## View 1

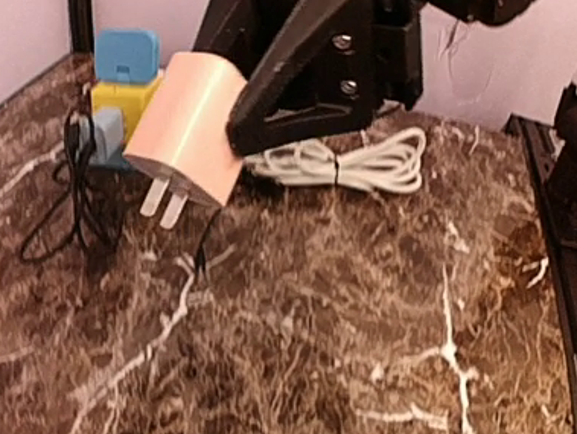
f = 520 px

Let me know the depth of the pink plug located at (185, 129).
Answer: Judging by eye, the pink plug located at (185, 129) is 16.4 cm from the camera.
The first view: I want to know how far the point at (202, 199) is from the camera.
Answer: The distance between the camera and the point at (202, 199) comes out to 18.2 cm.
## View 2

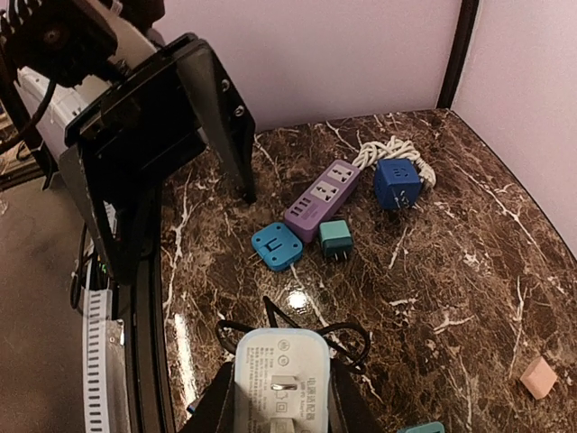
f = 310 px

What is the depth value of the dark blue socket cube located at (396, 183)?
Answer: The distance between the lens and the dark blue socket cube located at (396, 183) is 44.0 cm.
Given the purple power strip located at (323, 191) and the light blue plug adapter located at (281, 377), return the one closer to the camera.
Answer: In the comparison between the purple power strip located at (323, 191) and the light blue plug adapter located at (281, 377), the closer to the camera is the light blue plug adapter.
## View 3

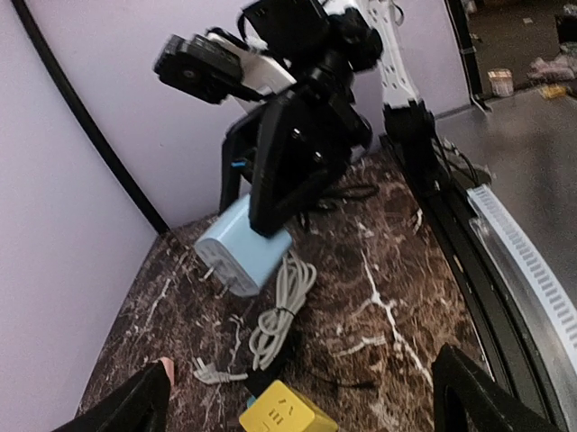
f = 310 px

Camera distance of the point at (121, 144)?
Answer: The point at (121, 144) lies at roughly 82.9 cm from the camera.
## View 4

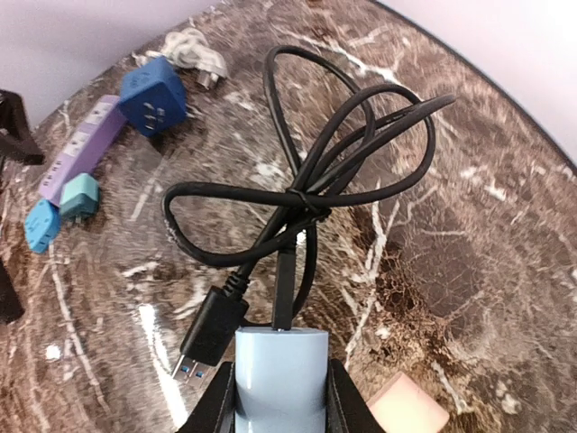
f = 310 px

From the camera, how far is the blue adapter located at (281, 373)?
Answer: The blue adapter located at (281, 373) lies at roughly 7.6 cm from the camera.
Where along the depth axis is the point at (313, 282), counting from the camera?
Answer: The image puts the point at (313, 282) at a depth of 21.4 cm.
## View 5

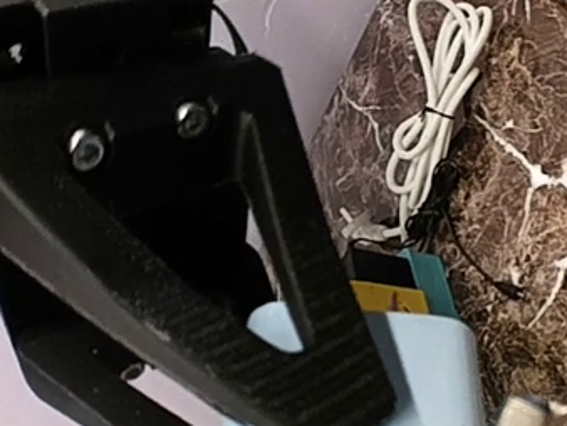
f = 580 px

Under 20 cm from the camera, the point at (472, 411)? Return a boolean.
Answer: true
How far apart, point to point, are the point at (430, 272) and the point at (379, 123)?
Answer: The real-world distance between the point at (430, 272) and the point at (379, 123) is approximately 22.6 cm.
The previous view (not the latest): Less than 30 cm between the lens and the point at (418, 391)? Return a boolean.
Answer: true
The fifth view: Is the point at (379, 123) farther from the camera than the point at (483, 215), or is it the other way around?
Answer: Measured from the camera, the farther of the point at (379, 123) and the point at (483, 215) is the point at (379, 123).
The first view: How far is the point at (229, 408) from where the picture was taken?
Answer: The distance from the camera to the point at (229, 408) is 34.3 cm.
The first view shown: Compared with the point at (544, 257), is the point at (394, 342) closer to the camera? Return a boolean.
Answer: true
